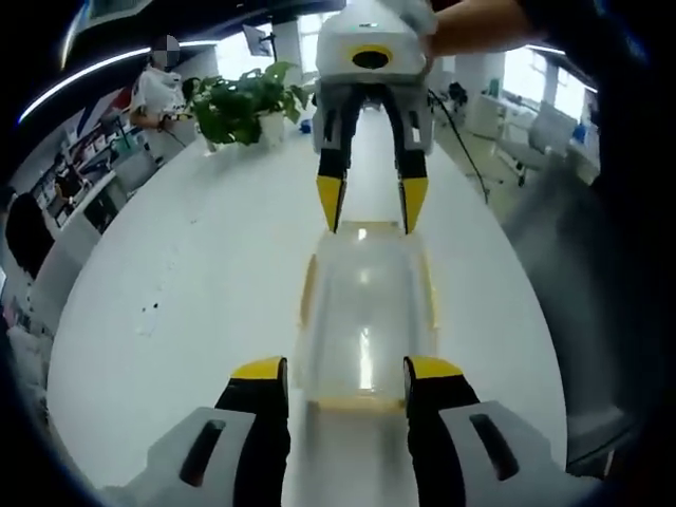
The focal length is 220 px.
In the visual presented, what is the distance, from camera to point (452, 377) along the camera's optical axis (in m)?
0.071

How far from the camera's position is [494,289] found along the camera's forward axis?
0.824ft

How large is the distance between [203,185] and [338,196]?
0.533 metres

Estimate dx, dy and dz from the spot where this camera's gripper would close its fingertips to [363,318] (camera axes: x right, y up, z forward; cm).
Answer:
(2.4, -2.4, 12.1)

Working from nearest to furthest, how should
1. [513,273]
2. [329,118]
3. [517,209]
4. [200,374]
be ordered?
[329,118] < [200,374] < [513,273] < [517,209]

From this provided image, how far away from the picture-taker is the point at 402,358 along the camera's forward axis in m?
0.210

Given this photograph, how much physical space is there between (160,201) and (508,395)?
2.928ft

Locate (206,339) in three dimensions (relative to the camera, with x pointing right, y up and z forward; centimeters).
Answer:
(-17.6, -11.1, 23.0)

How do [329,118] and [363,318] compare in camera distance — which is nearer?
[329,118]

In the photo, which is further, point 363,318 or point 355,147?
point 355,147

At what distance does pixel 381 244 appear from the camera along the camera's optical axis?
0.319 meters

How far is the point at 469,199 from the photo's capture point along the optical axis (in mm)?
387

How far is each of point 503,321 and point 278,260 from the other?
317 millimetres

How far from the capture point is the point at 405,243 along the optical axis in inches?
12.50

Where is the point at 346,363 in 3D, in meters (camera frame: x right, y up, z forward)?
(0.002, -0.115, 0.211)

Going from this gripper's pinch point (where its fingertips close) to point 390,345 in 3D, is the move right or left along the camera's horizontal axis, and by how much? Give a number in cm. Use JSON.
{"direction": "right", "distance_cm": 5.1}

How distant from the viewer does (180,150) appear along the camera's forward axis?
958 millimetres

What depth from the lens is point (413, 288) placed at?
0.267m

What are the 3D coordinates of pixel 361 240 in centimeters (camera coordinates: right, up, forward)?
(2.5, 1.8, 32.7)

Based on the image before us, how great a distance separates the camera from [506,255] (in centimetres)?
28.8

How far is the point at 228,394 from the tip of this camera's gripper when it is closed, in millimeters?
74

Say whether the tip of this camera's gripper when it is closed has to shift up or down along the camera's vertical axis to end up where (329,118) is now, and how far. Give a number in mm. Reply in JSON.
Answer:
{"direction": "up", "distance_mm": 158}

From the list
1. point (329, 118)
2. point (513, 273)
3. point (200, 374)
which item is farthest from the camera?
point (513, 273)

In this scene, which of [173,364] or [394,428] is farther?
[173,364]

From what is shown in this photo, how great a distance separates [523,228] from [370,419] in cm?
38.2

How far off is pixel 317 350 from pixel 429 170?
44.0cm
